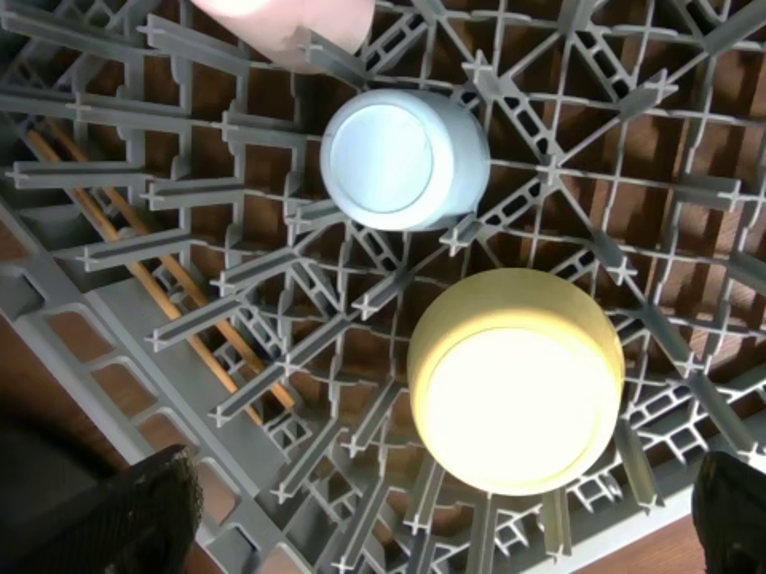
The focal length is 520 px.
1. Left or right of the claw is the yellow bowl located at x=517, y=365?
right
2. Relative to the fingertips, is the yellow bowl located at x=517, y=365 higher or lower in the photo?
higher
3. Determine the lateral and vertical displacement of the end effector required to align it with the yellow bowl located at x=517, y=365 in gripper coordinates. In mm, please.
right 33 mm and down 62 mm
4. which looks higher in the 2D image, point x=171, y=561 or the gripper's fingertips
the gripper's fingertips
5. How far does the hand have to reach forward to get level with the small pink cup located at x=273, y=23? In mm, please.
~179 mm
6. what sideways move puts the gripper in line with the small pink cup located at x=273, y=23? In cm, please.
left 8 cm
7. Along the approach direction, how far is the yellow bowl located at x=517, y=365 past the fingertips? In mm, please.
~131 mm
